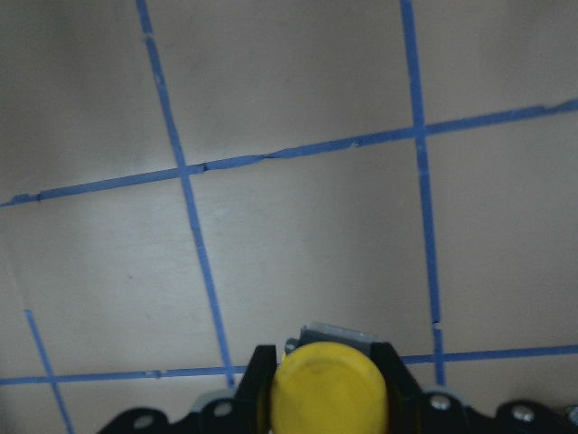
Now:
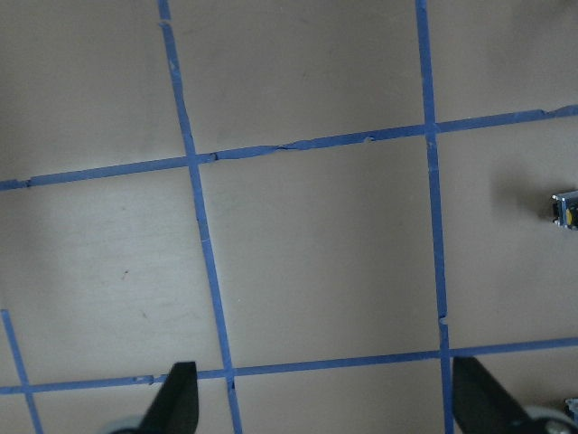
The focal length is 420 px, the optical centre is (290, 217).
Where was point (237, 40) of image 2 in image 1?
[218, 50]
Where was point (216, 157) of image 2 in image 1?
[205, 168]
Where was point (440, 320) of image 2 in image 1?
[433, 325]
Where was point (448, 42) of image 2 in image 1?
[435, 40]
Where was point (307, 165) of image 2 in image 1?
[294, 172]
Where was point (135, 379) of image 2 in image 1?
[144, 373]
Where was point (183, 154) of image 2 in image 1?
[174, 166]
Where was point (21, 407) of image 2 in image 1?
[48, 394]
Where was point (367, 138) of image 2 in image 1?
[353, 144]
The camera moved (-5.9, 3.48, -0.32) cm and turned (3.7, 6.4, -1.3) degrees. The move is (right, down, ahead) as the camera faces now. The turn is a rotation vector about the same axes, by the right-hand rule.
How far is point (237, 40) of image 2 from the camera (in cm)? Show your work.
In image 1: (218, 50)
Lens distortion: small
Corrected for the turn = (218, 50) rotated by (-3.7, -6.4, 1.3) degrees = (174, 75)
Shift in x = 174 − 237 = -63 px
Pixels from centre = 174 − 290 = -116 px
Depth = (focal length × move right − pixels from centre × move ahead) / shift = (420 × (-5.9) − (-116) × (-0.32)) / (-63) = (-2478 − 37.12) / (-63) = -2515.12 / (-63) = 39.9 cm
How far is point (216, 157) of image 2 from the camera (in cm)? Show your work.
In image 1: (205, 168)
Lens distortion: small
Corrected for the turn = (205, 168) rotated by (-3.7, -6.4, 1.3) degrees = (156, 192)
Shift in x = 156 − 216 = -60 px
Pixels from centre = 156 − 290 = -134 px
Depth = (focal length × move right − pixels from centre × move ahead) / shift = (420 × (-5.9) − (-134) × (-0.32)) / (-60) = (-2478 − 42.88) / (-60) = -2520.88 / (-60) = 42.0 cm
